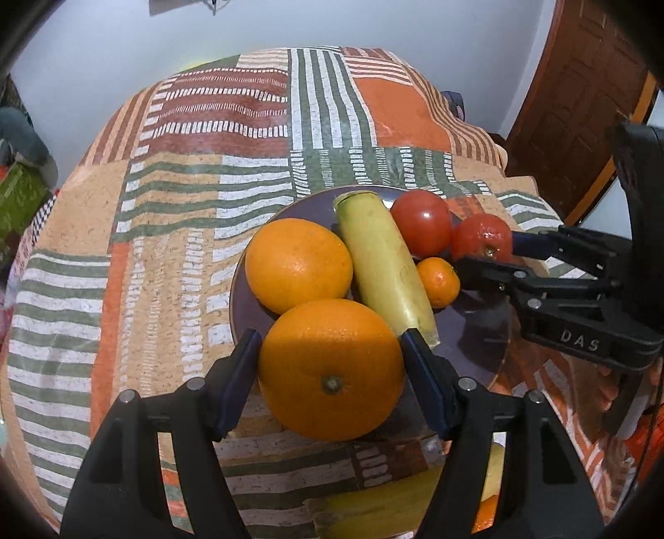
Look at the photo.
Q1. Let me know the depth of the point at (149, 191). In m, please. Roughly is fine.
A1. 0.20 metres

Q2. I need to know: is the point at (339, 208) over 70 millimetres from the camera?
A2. yep

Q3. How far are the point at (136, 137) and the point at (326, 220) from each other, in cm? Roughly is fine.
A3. 26 centimetres

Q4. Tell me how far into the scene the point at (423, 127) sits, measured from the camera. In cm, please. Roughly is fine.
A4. 30 centimetres

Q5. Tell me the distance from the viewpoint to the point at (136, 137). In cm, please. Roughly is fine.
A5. 21 centimetres

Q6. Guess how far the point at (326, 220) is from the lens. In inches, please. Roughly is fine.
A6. 8 inches

